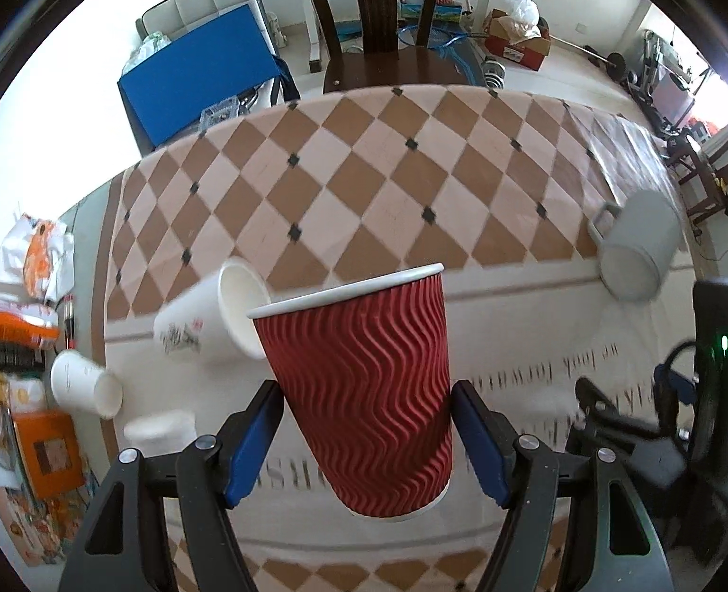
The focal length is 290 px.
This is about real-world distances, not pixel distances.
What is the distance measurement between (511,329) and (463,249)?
8.1 cm

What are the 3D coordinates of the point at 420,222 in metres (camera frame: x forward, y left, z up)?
(0.248, -0.050, 0.065)

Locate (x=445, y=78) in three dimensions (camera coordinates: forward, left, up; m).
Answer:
(0.681, -0.246, 0.666)

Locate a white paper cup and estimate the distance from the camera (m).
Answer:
[208,317], 0.175 m

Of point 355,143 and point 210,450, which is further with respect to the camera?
point 355,143

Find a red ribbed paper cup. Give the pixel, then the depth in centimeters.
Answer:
(364, 388), 8.4 centimeters

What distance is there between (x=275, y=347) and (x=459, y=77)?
96.6 cm

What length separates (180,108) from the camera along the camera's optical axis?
23.26 inches

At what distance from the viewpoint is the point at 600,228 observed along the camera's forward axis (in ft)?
0.724

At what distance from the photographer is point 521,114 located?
0.266 metres

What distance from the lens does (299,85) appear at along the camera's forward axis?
119.7 cm

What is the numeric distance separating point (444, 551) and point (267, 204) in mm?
379

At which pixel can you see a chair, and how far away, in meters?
(388, 56), 0.719 meters

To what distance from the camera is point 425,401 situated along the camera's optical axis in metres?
0.091

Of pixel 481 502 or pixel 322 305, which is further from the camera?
pixel 481 502

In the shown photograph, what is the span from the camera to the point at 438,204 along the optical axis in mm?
250

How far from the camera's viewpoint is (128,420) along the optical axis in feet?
0.759

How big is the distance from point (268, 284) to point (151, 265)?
0.512 ft

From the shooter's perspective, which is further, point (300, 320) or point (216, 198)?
point (216, 198)

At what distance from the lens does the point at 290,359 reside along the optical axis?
0.289ft
